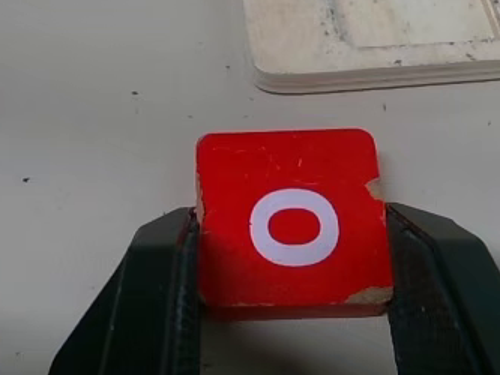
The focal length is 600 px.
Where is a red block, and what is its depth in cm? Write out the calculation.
Pixel: (290, 206)
Opposite edges: (201, 226), (384, 221)
Span in the image = √((384 − 201)² + (226 − 221)²) = 183 px
Physical span ≈ 2.9 cm
Depth = focal length × physical span ÷ span in the image = 600 × 2.9 ÷ 183 = 9.5 cm
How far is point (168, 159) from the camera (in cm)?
10.8
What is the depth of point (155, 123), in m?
0.111
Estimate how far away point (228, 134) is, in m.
0.100
